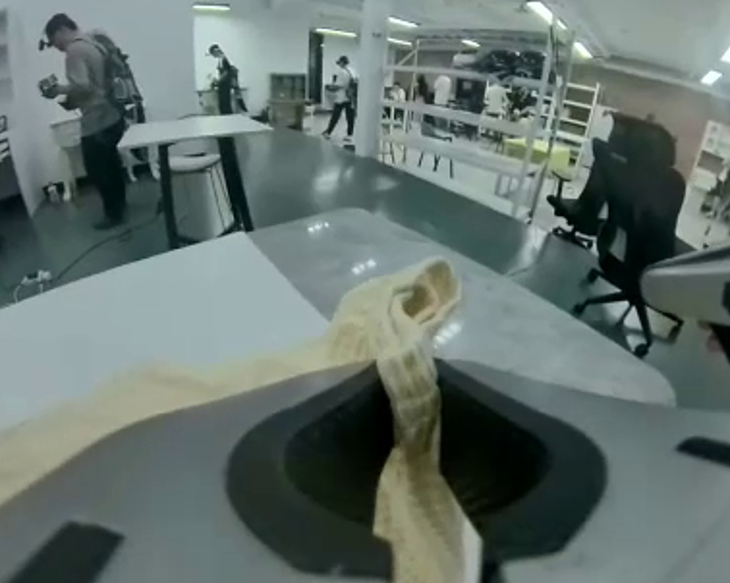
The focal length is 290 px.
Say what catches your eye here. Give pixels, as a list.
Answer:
- fabric (410,375)

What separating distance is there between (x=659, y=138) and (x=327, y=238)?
1.117m

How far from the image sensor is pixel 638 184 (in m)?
0.755

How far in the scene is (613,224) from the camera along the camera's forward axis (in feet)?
3.451

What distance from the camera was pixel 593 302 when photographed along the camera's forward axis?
1332 millimetres

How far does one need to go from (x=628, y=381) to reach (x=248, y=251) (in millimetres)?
561

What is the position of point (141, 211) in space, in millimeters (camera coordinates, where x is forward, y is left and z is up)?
(2064, 1834, 545)

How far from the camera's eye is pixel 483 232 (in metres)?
2.055

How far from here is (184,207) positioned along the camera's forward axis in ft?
7.150

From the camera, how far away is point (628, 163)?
740 millimetres

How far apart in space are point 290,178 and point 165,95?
68.03 inches

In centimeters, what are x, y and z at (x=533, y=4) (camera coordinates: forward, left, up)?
(199.9, -196.2, 331.0)

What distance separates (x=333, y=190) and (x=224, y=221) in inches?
40.11

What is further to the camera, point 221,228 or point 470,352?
point 221,228

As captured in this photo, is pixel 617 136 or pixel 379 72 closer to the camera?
pixel 617 136

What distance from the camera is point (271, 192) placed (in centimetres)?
249.3

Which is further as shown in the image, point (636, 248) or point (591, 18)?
point (591, 18)

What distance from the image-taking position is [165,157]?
1191mm
